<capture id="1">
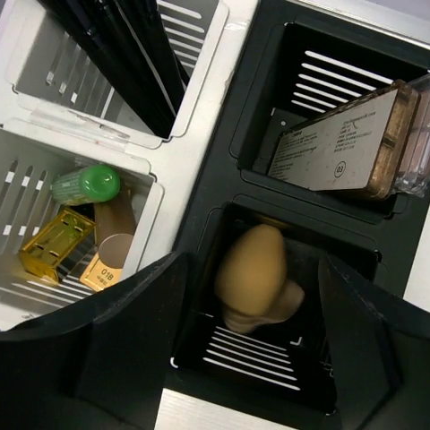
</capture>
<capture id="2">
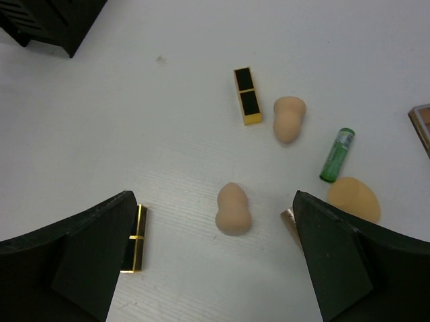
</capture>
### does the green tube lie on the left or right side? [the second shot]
right

